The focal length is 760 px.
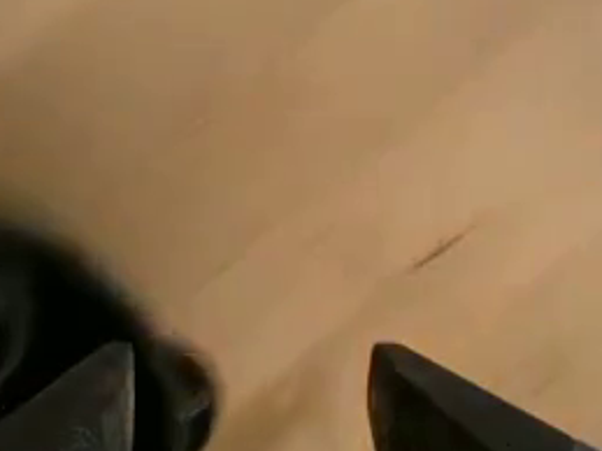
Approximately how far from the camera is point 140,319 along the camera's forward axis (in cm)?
23.1

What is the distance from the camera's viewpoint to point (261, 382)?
0.261 metres

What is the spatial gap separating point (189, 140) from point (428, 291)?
0.111 meters

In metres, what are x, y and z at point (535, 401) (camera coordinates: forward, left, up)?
(0.329, -0.095, -0.073)

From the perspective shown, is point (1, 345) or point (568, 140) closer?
point (1, 345)

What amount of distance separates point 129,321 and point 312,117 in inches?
3.37

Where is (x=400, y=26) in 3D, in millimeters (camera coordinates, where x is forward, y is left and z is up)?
(245, -30, 62)

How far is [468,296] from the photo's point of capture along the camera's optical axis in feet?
0.962

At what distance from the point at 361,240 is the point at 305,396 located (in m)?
0.060

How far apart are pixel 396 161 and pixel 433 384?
0.170 metres

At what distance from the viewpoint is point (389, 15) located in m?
0.242

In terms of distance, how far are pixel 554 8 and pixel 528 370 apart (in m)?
0.142

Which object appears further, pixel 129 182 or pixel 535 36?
pixel 535 36

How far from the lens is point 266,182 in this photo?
238 millimetres

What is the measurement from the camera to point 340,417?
28.2 cm

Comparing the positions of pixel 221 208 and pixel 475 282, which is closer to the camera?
pixel 221 208

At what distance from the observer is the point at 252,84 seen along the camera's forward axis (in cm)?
22.6

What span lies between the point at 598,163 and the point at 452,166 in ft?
0.222

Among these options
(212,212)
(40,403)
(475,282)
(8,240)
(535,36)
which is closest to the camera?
(40,403)

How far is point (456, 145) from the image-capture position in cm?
26.9

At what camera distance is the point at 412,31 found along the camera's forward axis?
0.247 metres

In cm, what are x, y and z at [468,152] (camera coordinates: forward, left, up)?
(27.3, -5.6, 2.5)

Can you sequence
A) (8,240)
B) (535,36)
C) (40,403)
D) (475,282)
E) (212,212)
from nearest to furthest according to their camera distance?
(40,403) → (8,240) → (212,212) → (535,36) → (475,282)
